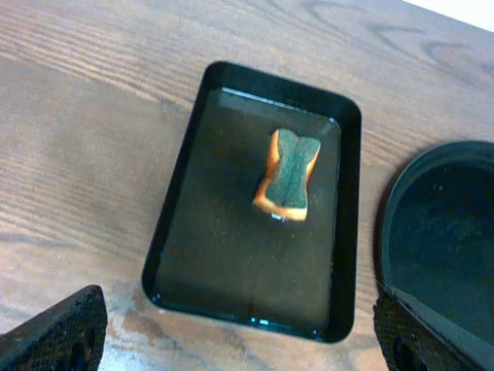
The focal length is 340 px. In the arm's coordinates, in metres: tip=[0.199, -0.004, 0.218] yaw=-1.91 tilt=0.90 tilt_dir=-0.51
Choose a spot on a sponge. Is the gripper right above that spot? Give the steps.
Sponge: pixel (281, 197)
Going straight down, the gripper lands at: (187, 327)
Gap right in the image ~ 0.082 m
Gap up in the image ~ 0.120 m
Image right, in the arm's axes = (cos(yaw), sin(yaw)) = (cos(-1.91), sin(-1.91)) = (-0.333, -0.943)
Image up, in the arm's axes = (-sin(yaw), cos(yaw)) = (0.943, -0.333)
Move = gap right * image right + gap up * image up = 0.082 * (-0.333, -0.943) + 0.120 * (0.943, -0.333) = (0.086, -0.117) m
Goal = tip + move = (0.199, -0.004) + (0.086, -0.117) = (0.285, -0.121) m
Distance to move = sqrt(0.086**2 + (-0.117)**2) = 0.145 m
Lined up (within 0.02 m)? 0.145 >= 0.02, so no
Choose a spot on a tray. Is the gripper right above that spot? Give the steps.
Tray: pixel (246, 268)
Going straight down, the gripper lands at: (187, 327)
Gap right in the image ~ 0.053 m
Gap up in the image ~ 0.055 m
Image right, in the arm's axes = (cos(yaw), sin(yaw)) = (cos(-1.91), sin(-1.91)) = (-0.333, -0.943)
Image up, in the arm's axes = (-sin(yaw), cos(yaw)) = (0.943, -0.333)
Move = gap right * image right + gap up * image up = 0.053 * (-0.333, -0.943) + 0.055 * (0.943, -0.333) = (0.034, -0.068) m
Goal = tip + move = (0.199, -0.004) + (0.034, -0.068) = (0.233, -0.072) m
Distance to move = sqrt(0.034**2 + (-0.068)**2) = 0.076 m
Lined up (within 0.02 m)? 0.076 >= 0.02, so no
